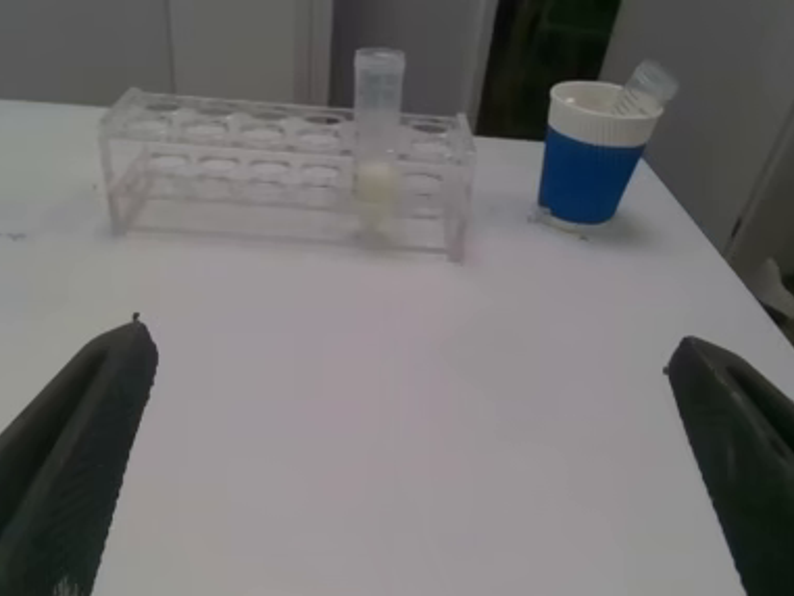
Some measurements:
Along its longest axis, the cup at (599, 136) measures 10.1 cm.
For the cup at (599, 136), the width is 6.3 cm.
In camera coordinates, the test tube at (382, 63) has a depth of 40.4 cm.
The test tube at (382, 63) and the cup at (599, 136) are 15.8 cm apart.
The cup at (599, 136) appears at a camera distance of 45.3 cm.
